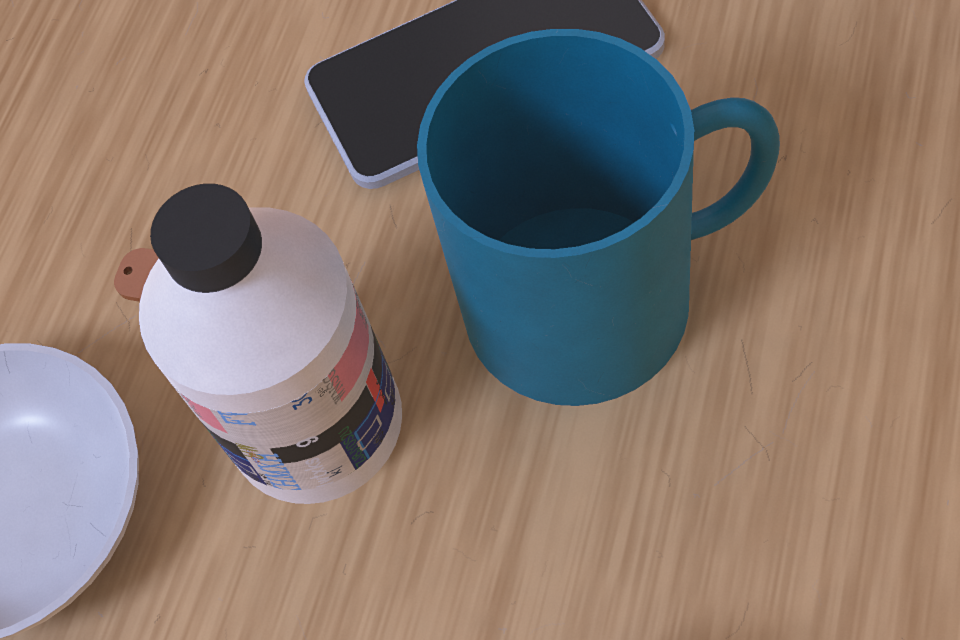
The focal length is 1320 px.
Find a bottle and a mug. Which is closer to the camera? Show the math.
Bottle: at (268, 344), depth ≈ 40.4 cm
Mug: at (575, 180), depth ≈ 51.9 cm
Comparison: 40.4 < 51.9
Closer to the camera: bottle
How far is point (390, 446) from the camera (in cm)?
49.8
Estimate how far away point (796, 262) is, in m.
0.518
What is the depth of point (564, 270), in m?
0.410
